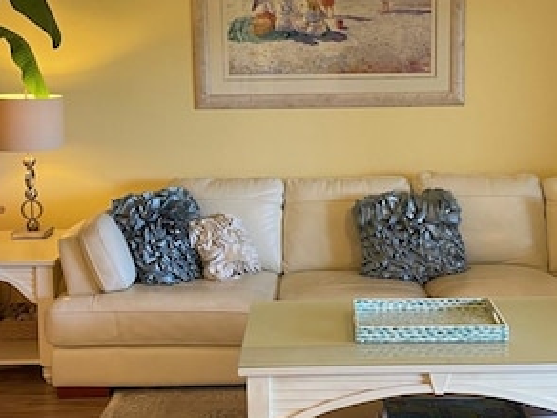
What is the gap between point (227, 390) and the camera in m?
3.57

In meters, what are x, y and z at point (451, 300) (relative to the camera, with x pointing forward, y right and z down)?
(2.96, 0.63, 0.33)

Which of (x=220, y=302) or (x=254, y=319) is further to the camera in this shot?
(x=220, y=302)

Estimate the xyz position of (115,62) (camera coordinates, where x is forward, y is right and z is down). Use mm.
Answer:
(4247, -843, -765)

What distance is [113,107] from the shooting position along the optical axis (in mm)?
4296

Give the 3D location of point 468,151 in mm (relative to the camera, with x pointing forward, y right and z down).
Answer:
(4281, 1015, -306)

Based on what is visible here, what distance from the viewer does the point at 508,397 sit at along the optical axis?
2533mm

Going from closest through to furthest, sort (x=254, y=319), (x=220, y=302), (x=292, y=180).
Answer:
(x=254, y=319)
(x=220, y=302)
(x=292, y=180)

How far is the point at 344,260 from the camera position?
397 centimetres

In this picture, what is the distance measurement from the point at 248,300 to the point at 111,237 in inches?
25.3

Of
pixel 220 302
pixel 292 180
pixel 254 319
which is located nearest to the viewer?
pixel 254 319

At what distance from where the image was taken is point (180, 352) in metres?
3.52

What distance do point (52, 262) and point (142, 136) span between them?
36.1 inches

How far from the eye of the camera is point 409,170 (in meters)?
4.31

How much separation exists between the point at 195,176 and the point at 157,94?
474 mm

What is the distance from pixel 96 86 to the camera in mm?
4275

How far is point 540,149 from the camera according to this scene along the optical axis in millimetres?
4273

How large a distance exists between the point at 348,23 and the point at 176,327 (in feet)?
5.84

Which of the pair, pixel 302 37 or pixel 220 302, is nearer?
pixel 220 302

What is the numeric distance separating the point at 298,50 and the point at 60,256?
1572mm

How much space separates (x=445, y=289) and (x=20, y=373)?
200 cm

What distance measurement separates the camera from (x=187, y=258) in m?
3.68
